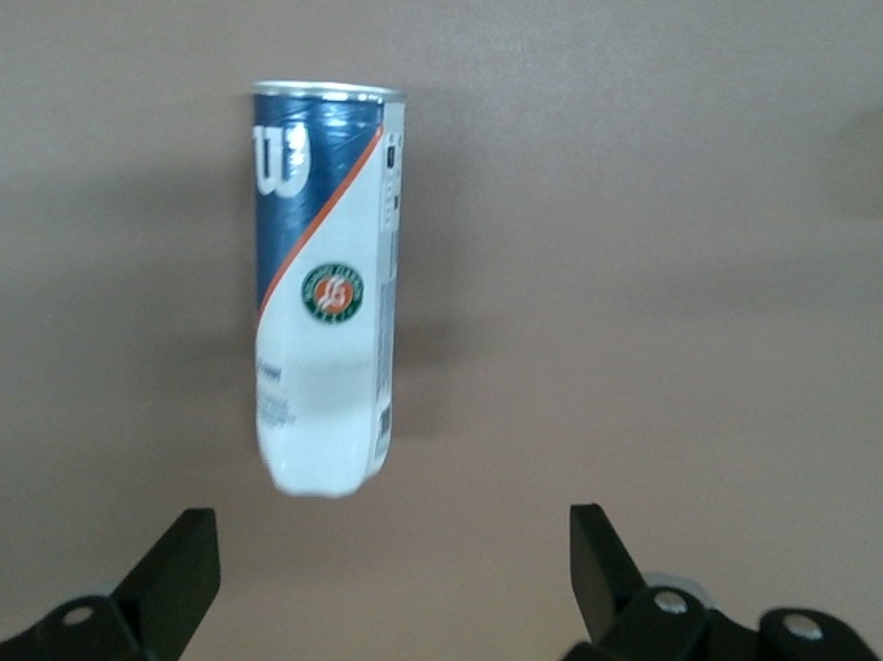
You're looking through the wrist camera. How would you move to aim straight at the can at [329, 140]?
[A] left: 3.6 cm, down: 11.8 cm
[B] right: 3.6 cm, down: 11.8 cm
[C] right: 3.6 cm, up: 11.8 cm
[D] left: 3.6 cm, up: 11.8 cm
[D] left: 3.6 cm, up: 11.8 cm
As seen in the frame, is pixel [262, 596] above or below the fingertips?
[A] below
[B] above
[A] below
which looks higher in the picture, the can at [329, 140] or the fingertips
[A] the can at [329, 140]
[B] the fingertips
[A] the can at [329, 140]
